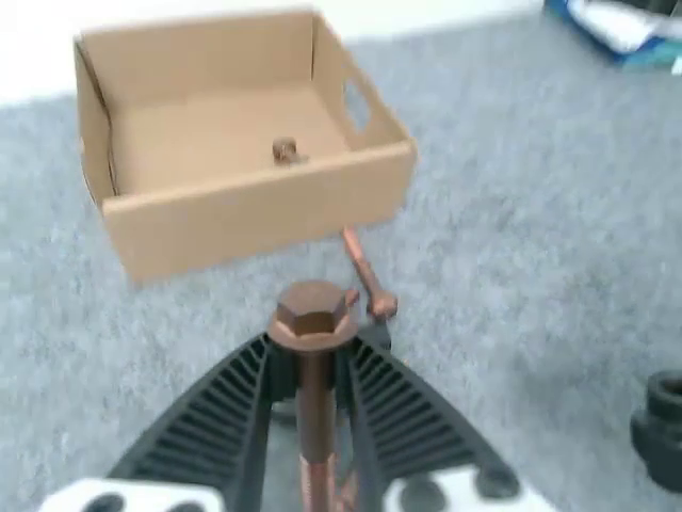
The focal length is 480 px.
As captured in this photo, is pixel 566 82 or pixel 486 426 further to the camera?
pixel 566 82

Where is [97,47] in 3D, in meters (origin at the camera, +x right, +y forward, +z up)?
(-0.180, 0.359, 0.155)

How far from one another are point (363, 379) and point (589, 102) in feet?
1.58

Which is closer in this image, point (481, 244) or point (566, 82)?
point (481, 244)

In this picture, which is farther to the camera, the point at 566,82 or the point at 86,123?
the point at 566,82

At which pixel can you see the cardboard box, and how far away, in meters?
[256, 218], 0.298 meters

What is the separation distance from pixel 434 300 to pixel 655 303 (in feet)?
0.52

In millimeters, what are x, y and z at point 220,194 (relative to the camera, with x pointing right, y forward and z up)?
(-67, 272, 35)

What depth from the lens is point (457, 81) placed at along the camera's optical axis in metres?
0.48

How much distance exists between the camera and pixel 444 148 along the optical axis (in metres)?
0.42

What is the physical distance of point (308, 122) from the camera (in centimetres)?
41.9

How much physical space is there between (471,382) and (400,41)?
386 mm

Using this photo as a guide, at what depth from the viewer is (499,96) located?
472mm

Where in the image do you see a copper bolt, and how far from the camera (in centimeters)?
[311,325], 11.4 centimeters

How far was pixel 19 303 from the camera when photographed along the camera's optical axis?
0.29 meters

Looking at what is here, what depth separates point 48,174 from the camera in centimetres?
35.5

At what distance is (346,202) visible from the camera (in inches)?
12.59

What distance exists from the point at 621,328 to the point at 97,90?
1.382 ft

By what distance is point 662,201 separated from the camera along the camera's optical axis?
40.3 centimetres
